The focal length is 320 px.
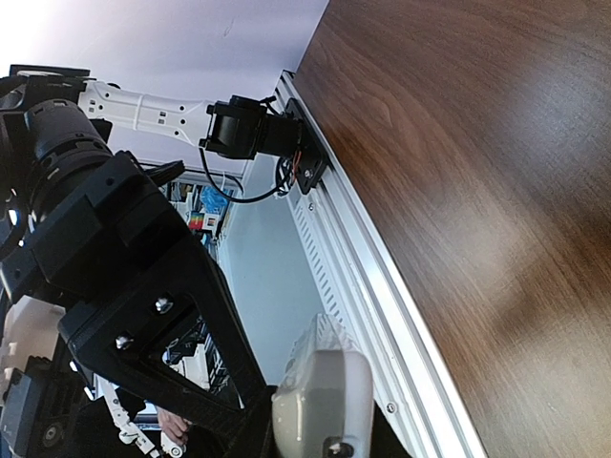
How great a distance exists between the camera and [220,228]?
94.5 centimetres

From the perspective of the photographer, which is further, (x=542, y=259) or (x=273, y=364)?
(x=273, y=364)

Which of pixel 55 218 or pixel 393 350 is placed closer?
pixel 55 218

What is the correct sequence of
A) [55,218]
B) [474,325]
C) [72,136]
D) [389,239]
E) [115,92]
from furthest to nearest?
[115,92], [389,239], [474,325], [72,136], [55,218]

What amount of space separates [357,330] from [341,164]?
0.20 meters

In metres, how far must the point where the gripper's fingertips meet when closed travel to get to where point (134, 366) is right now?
0.07

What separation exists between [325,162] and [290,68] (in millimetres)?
306

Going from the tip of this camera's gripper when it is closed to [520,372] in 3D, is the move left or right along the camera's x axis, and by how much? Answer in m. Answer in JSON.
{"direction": "right", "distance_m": 0.141}

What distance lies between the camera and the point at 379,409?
0.264 ft

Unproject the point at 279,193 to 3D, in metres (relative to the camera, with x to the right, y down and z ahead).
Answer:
(-0.052, -0.058, 0.547)

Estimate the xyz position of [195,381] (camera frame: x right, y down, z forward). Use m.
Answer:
(-0.335, 0.449, 0.831)

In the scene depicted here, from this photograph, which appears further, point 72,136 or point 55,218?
point 72,136

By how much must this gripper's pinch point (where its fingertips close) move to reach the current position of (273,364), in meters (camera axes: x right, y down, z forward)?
(-0.064, 0.182, 0.427)

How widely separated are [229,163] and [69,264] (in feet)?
2.27

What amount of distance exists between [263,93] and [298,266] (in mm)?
388

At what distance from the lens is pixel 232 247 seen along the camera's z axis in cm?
80.3

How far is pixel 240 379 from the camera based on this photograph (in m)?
0.10

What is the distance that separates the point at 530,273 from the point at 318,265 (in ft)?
0.90

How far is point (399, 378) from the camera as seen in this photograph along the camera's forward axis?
0.27 m

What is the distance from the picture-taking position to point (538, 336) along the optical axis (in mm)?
166

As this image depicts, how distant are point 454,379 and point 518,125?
19.9cm

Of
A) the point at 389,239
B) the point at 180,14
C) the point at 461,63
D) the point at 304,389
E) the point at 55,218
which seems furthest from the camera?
the point at 180,14

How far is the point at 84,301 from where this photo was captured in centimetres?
9.4

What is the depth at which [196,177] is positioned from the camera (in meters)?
0.74

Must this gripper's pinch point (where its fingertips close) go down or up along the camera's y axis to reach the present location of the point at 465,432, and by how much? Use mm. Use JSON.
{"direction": "down", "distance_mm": 106}

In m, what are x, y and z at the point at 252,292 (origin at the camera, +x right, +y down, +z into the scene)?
(-0.116, 0.131, 0.637)

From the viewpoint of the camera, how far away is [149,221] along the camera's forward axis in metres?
0.09
